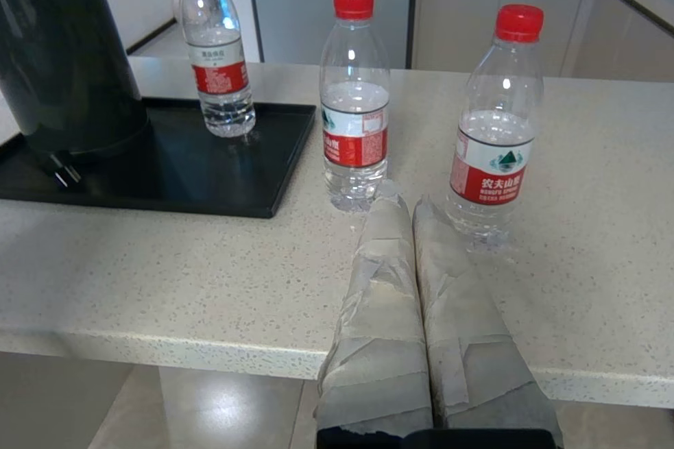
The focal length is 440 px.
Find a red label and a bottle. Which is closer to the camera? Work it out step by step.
Red label: pixel (219, 79), depth ≈ 51.5 cm
Bottle: pixel (353, 79), depth ≈ 35.9 cm
Comparison: 35.9 < 51.5
Closer: bottle
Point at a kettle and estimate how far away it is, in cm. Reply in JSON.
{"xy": [49, 49], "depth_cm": 43.9}
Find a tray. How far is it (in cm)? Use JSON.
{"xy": [195, 172], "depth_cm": 50.3}
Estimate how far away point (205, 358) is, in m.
0.343
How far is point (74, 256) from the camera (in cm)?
40.2
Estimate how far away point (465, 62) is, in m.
1.865
